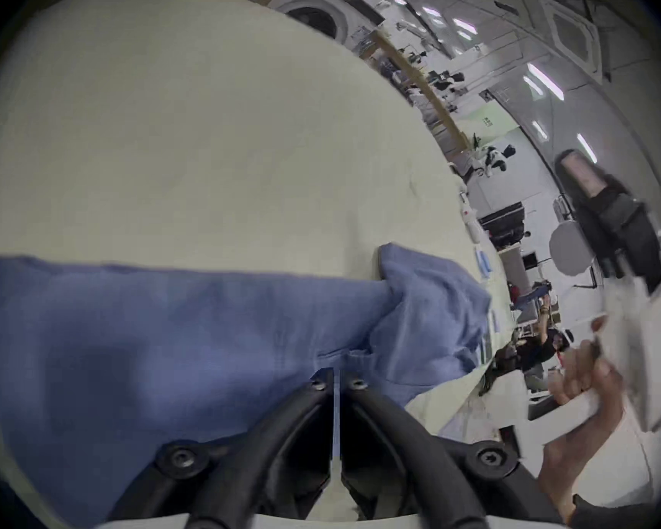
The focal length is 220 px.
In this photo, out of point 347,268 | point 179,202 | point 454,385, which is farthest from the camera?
point 454,385

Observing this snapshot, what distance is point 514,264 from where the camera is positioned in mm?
2530

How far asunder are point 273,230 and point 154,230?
0.075 meters

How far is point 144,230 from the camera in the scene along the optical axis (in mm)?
86

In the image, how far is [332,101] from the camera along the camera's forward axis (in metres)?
0.267

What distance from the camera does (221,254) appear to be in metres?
0.113

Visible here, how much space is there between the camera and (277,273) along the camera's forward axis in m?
0.133

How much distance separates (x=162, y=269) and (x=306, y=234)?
0.327 ft

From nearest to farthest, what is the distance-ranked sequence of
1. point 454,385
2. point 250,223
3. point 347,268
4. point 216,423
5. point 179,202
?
point 216,423, point 179,202, point 250,223, point 347,268, point 454,385

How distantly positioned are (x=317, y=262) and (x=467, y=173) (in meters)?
4.429

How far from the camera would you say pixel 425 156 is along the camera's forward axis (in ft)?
1.779

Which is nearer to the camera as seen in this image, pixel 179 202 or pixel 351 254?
pixel 179 202

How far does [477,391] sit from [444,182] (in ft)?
8.000

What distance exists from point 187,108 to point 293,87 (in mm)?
153

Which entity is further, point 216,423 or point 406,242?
point 406,242

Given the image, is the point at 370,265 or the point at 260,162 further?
the point at 370,265

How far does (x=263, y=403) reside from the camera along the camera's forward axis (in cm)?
9.2

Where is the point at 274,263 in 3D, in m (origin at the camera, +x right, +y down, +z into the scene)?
(-0.035, -0.001, 0.134)

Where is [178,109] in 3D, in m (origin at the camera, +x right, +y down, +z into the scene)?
(-0.113, -0.117, 0.110)

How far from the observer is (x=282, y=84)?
200 millimetres

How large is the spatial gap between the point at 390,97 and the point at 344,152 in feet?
2.043

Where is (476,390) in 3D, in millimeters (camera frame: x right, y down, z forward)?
(1636, 1398, 1798)

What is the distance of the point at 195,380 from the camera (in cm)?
7.6
